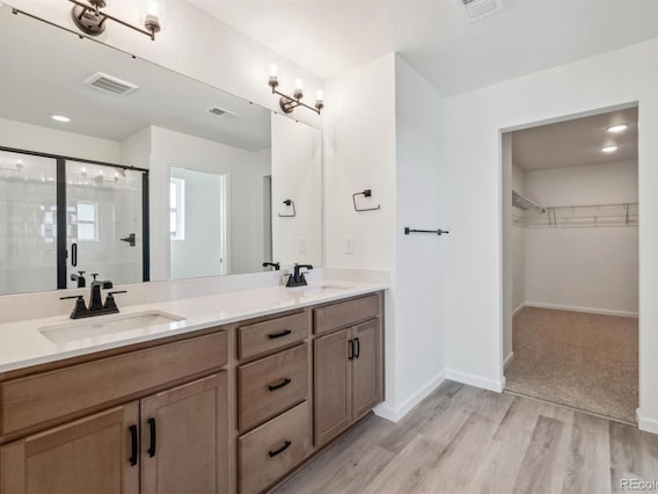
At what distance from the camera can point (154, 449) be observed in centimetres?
116

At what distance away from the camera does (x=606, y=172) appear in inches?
216

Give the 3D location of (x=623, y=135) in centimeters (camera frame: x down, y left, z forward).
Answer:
(-131, -344, 401)

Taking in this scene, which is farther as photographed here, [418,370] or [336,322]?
[418,370]

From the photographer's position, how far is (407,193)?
2466 millimetres

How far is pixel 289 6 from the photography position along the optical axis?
1.87 meters

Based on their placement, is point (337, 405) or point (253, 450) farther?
point (337, 405)

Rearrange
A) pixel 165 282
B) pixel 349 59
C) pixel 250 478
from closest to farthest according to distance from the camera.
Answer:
pixel 250 478
pixel 165 282
pixel 349 59

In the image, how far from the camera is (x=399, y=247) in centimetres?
236

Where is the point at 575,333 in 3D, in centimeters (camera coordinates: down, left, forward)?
(110, -314, 438)

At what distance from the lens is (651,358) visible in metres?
2.17

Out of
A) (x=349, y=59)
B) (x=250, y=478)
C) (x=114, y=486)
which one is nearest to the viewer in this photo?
(x=114, y=486)

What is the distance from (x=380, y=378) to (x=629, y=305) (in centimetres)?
528

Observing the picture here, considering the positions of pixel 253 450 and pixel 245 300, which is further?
pixel 245 300

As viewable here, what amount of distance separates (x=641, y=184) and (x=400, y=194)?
5.01 ft

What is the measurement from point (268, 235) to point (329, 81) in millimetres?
1350

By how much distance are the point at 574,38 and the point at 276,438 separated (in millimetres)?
2913

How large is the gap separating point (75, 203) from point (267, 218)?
3.66 ft

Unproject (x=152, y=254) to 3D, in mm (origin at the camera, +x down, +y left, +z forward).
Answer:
(38, 908, 1727)

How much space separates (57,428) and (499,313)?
2.83m

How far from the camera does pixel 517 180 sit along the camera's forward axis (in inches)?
220

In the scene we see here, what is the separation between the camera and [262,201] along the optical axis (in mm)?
2314

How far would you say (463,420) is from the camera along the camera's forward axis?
7.61 ft
